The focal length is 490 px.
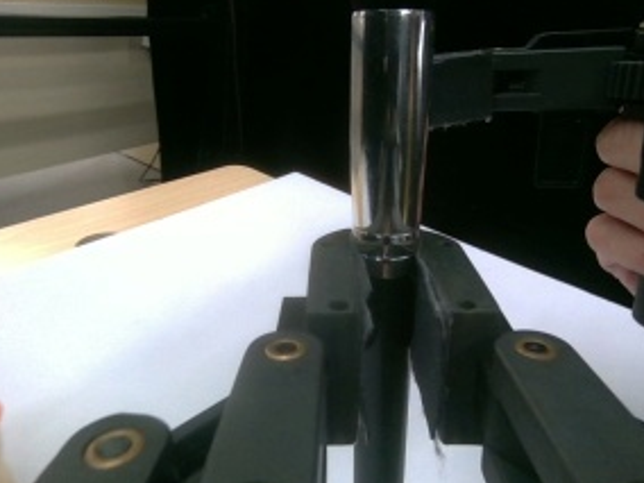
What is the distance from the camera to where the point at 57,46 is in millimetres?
1418

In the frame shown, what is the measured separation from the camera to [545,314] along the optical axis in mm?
410

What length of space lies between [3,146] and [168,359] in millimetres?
1394

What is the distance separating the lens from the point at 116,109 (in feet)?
5.419

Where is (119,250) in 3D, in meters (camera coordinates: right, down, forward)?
(-0.170, 0.008, 0.418)

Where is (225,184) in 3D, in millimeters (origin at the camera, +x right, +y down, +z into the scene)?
(-118, -70, 610)

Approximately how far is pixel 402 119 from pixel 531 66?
11.0 centimetres

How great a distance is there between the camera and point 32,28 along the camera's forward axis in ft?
3.241

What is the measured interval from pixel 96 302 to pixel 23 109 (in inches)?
52.15

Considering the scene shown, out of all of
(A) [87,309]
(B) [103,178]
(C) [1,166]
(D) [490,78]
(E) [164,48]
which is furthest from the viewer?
(B) [103,178]

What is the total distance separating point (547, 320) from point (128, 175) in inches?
73.11

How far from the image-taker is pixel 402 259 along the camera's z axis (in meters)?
0.082

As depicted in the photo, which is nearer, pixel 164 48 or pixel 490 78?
pixel 490 78

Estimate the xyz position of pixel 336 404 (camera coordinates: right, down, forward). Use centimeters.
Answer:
(0.2, 2.6, 7.7)

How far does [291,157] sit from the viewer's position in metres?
1.444

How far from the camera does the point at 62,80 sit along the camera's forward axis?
1467mm

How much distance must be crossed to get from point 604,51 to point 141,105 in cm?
176.9

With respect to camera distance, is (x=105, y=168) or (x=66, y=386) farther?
(x=105, y=168)

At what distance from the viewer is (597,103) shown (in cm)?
16.6

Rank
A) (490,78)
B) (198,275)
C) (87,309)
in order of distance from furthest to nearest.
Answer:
(198,275) > (87,309) > (490,78)

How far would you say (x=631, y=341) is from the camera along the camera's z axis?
1.277ft

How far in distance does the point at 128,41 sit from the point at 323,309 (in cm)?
176.6

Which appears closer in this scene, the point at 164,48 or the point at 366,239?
the point at 366,239
